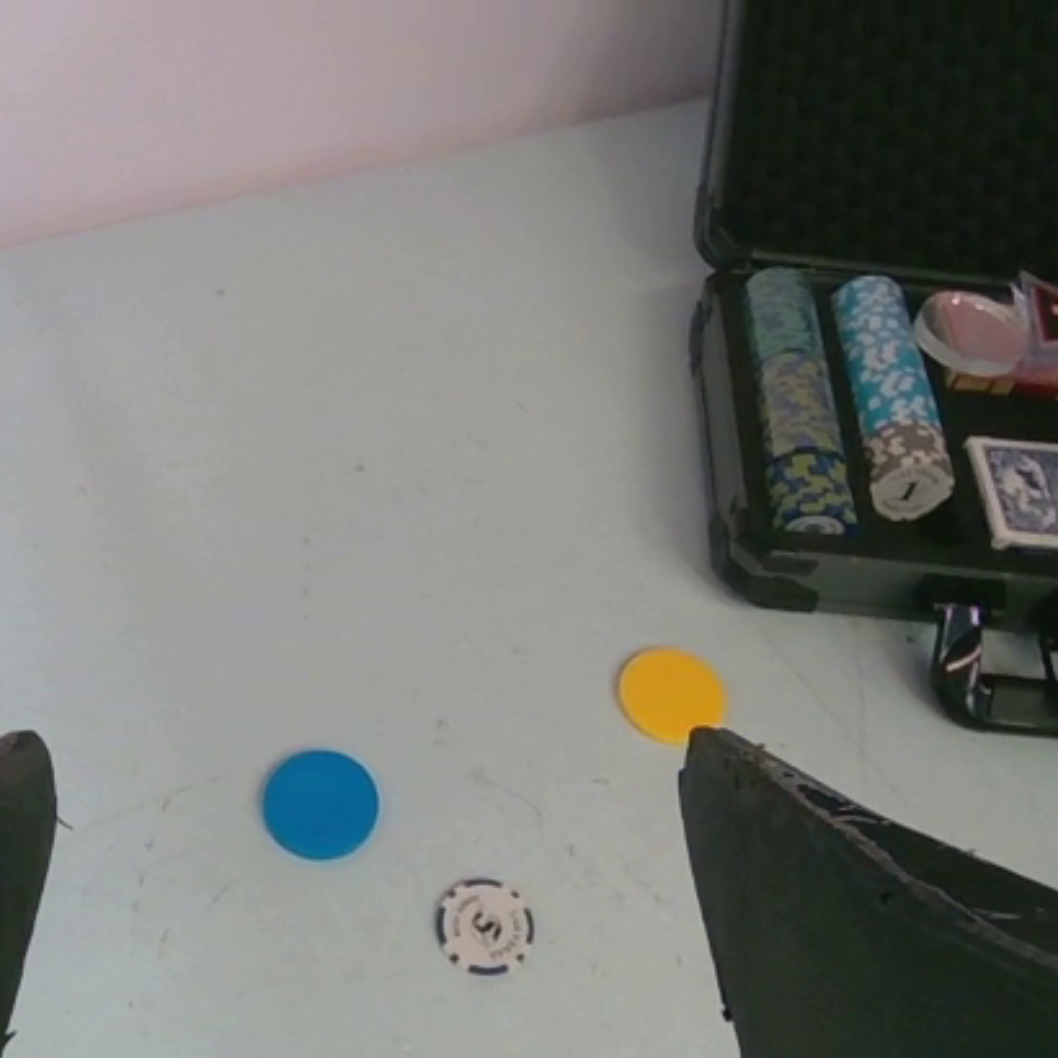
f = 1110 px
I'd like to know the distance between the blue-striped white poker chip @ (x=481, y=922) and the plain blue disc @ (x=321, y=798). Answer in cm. 8.6
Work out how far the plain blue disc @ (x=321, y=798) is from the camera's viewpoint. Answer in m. 0.483
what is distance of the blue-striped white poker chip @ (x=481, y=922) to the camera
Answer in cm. 45.6
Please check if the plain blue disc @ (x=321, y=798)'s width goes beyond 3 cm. Yes
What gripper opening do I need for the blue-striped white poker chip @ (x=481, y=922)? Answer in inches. 1.6
